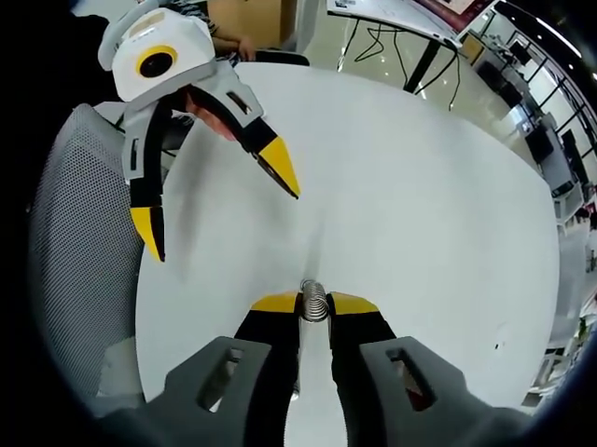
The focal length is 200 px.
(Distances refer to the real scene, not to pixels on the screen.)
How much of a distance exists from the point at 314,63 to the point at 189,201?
1739 millimetres

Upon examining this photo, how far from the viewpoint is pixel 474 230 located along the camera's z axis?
0.796 ft

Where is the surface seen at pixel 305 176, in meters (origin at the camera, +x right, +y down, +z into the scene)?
(-0.001, -0.049, 0.240)

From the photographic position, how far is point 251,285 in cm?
19.1

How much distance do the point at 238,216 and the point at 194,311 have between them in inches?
4.76

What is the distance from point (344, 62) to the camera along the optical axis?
133.9 cm

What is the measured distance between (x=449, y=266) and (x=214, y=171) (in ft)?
1.132

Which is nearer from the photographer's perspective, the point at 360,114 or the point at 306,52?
the point at 360,114

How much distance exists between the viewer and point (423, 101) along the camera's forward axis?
0.316m

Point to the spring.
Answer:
(314, 300)

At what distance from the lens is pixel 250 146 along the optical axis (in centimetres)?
13.2

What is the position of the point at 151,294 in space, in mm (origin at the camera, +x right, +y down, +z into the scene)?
(-187, 95, 170)

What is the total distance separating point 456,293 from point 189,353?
0.353 metres

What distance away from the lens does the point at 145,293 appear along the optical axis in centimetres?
16.9

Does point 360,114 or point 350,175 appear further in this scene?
point 360,114

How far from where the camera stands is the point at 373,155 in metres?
0.261

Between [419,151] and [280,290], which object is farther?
[419,151]

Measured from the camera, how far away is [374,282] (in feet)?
0.672
